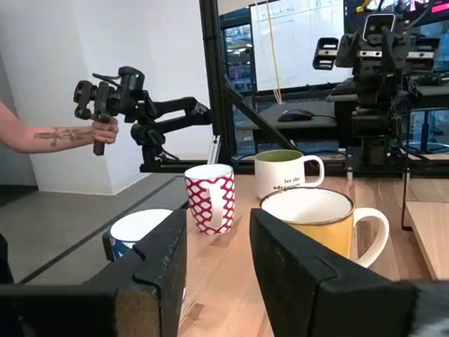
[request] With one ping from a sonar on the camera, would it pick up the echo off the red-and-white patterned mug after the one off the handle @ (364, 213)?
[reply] Yes.
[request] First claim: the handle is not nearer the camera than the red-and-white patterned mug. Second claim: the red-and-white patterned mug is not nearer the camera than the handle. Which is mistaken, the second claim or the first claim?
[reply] The first claim.
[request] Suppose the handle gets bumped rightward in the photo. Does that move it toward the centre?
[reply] No.
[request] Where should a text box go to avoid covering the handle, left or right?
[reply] Left.
